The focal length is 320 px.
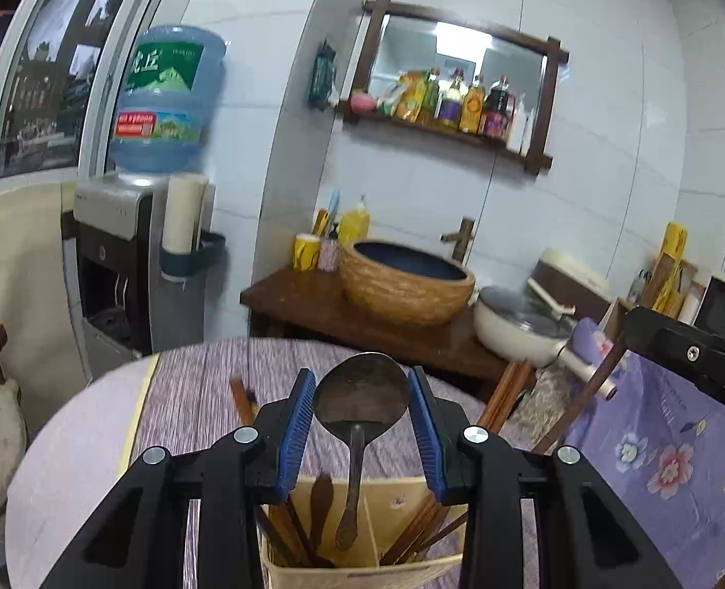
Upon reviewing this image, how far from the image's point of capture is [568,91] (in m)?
0.791

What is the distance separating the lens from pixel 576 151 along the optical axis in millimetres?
864

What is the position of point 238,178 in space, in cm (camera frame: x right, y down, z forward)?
(-32.4, -30.4, 74.3)

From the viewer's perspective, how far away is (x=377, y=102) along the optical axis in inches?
35.42

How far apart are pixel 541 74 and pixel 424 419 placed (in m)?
1.256

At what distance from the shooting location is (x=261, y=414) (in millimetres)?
91

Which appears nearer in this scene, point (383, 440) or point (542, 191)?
point (383, 440)

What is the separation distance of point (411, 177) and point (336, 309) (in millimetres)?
553

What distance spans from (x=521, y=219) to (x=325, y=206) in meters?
0.708

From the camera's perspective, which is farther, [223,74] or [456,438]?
[223,74]

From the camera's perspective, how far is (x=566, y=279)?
0.798 metres

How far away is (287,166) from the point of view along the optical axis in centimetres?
82.2

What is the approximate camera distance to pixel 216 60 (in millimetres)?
563

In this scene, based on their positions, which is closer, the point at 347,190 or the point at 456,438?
the point at 456,438

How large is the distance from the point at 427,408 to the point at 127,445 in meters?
0.389

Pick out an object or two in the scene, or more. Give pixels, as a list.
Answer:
- cream utensil holder (361, 585)

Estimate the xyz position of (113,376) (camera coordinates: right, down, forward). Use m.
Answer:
(-0.382, 0.126, 0.362)

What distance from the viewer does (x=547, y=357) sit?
26.01 inches
